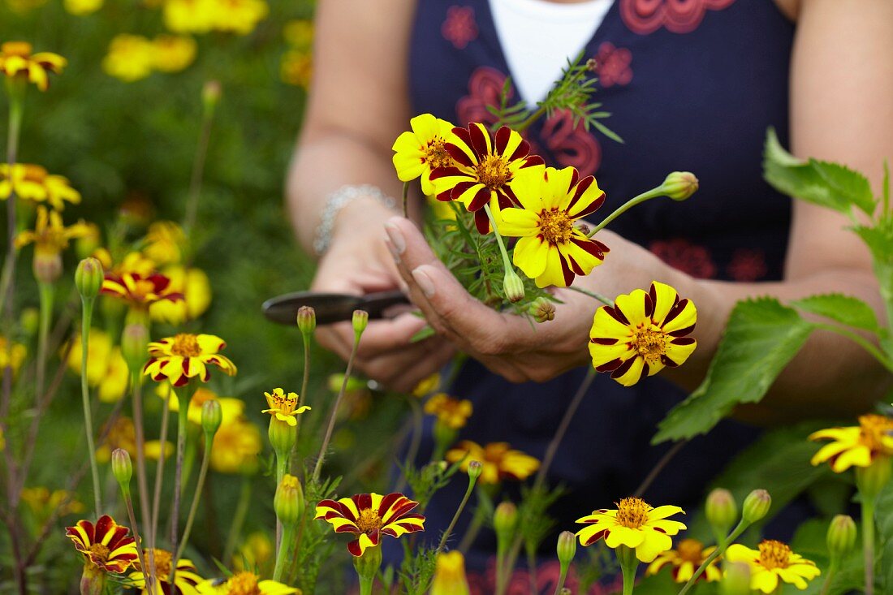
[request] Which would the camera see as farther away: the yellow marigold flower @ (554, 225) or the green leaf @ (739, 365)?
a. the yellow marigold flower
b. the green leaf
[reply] b.
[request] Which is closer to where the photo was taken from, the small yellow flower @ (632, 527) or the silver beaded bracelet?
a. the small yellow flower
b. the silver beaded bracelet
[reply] a.
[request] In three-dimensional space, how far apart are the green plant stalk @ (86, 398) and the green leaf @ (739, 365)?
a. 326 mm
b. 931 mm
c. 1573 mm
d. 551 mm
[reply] a.
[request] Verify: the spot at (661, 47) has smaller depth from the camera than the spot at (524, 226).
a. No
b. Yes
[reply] a.
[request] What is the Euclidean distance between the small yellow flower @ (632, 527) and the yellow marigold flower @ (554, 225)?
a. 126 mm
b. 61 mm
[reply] a.
